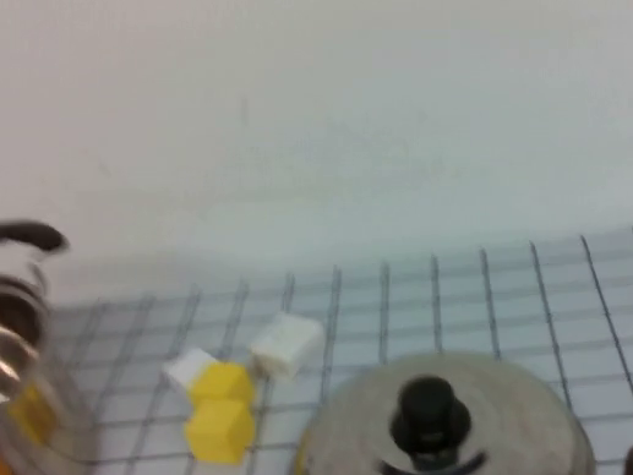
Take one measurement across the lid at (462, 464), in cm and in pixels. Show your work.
Real size ≈ 21.0 cm
Edge pixels: (291, 466), (594, 463)
Size in pixels = sqrt((594 - 291)^2 + (466 - 463)^2) = 303 px
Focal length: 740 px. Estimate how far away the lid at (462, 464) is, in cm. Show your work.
Distance from the camera = focal length * real size / size in pixels = 740 * 21.0 / 303 = 51.3 cm
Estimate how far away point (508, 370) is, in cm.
56.3
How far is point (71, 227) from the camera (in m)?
0.74
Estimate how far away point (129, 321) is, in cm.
72.8
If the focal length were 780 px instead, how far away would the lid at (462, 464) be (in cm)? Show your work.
Distance from the camera = focal length * real size / size in pixels = 780 * 21.0 / 303 = 54.1 cm
